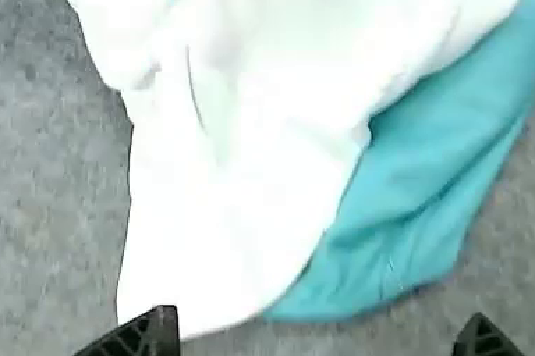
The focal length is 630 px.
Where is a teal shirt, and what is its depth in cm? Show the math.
Position in the image: (442, 187)
Edge pixels: (409, 91), (510, 148)
Apparent size = √((510 − 409)² + (148 − 91)²) = 116 px
Actual size ≈ 3.9 cm
Distance = focal length × actual size / apparent size = 630 × 3.9 / 116 = 21.2 cm
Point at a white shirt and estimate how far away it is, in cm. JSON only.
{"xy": [233, 61], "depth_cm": 21.4}
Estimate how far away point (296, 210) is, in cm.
21.5
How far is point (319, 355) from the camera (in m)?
0.23
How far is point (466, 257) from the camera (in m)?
0.23
